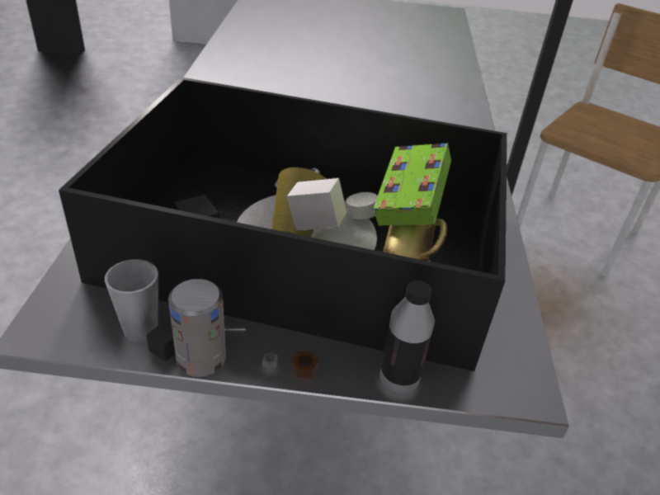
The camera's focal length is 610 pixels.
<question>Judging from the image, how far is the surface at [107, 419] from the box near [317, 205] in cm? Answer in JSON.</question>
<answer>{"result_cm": 113.8}</answer>
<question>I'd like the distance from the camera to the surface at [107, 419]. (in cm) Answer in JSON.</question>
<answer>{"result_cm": 170.1}</answer>
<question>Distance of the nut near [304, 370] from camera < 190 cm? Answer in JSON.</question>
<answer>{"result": true}</answer>
